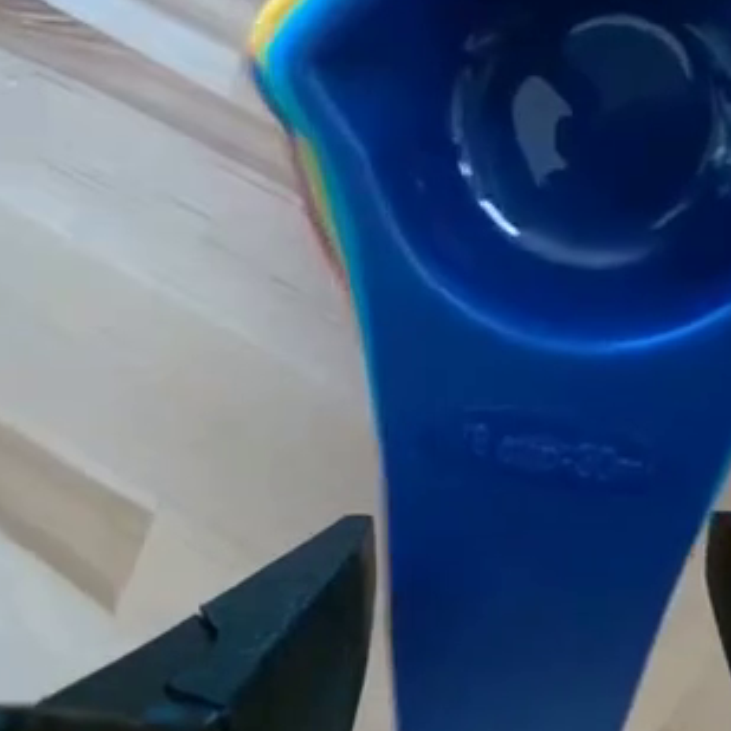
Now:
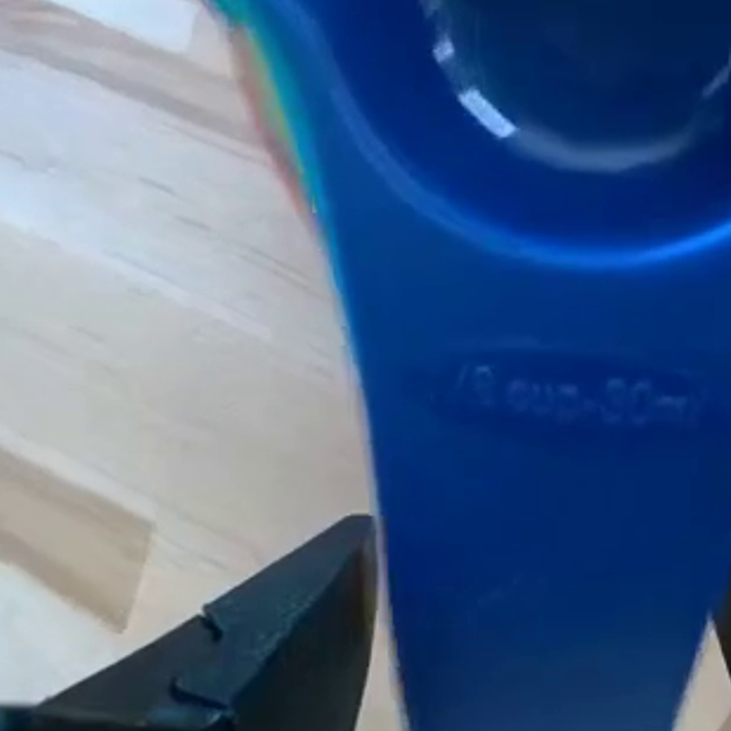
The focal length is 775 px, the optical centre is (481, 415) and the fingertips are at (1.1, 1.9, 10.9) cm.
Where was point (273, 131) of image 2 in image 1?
[316, 207]
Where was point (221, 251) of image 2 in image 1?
[247, 276]
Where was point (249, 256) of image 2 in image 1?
[273, 283]
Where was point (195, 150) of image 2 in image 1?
[231, 183]
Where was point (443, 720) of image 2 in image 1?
[428, 712]
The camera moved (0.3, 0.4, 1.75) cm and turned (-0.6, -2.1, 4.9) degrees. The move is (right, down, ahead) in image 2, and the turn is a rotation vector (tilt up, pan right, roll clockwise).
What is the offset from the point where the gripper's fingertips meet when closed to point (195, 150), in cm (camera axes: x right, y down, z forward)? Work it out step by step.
Same point in image 1: (231, 183)
Lens distortion: small
Without the rotation = (231, 183) rotated by (0.6, 2.1, -4.9) degrees = (242, 198)
Parallax in y = 198 - 150 = 48 px
Pixels from centre = 198 - 415 = -217 px
Depth = (focal length * move down - pixels from centre * move ahead) / parallax = (775 * 0.4 - (-217) * 1.75) / 48 = (310 - (-379.75)) / 48 = 689.75 / 48 = 14.4 cm
Right of the camera = (x - centre x) * depth / focal length = (195 - 481) * 14.4 / 775 = -5.3 cm
Down from the camera = (y - centre y) * depth / focal length = (150 - 415) * 14.4 / 775 = -4.9 cm
From the fingertips = (right, down, depth) - fingertips = (-5.3, -4.9, 14.4) - (1.1, 1.9, 10.9) = (-6.4, -6.8, 3.5) cm
Between the fingers? no
